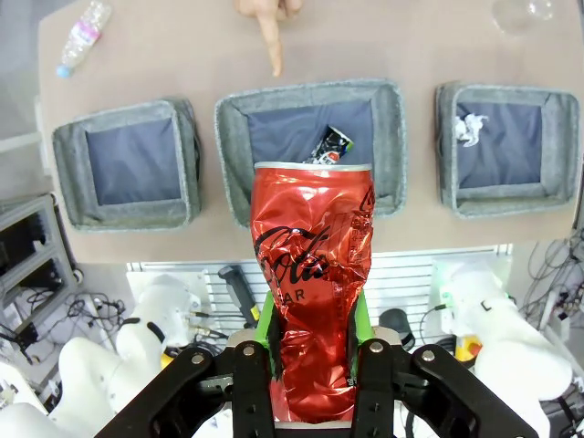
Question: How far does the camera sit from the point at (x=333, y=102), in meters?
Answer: 0.528 meters

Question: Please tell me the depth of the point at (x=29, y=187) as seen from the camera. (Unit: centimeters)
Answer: 151.3 centimeters

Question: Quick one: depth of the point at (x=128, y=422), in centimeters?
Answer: 7.4 centimeters

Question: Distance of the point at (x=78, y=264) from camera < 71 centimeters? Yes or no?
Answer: No

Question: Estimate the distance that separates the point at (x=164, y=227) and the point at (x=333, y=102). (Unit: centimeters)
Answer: 36.1 centimeters

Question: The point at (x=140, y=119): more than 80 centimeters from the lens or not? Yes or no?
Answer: No

